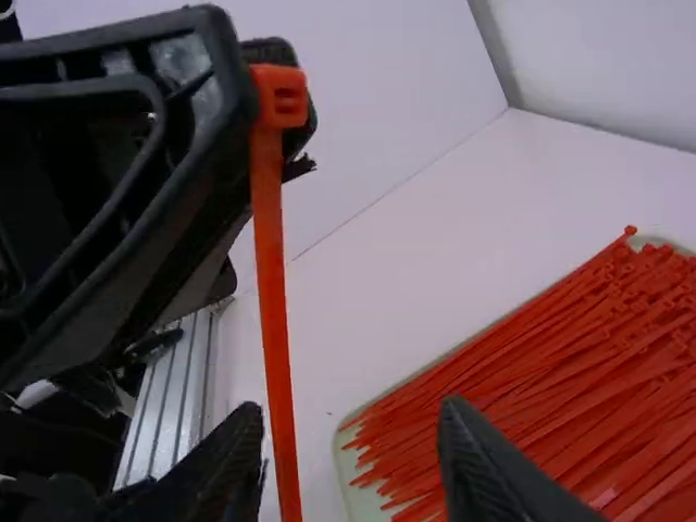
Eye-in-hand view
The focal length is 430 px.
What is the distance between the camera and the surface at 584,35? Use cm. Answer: ~53.3 cm
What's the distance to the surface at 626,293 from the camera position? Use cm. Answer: ~36.7 cm
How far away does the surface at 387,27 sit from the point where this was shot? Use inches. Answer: ~25.9 in
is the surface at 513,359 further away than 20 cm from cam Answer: yes
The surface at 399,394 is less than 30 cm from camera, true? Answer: no
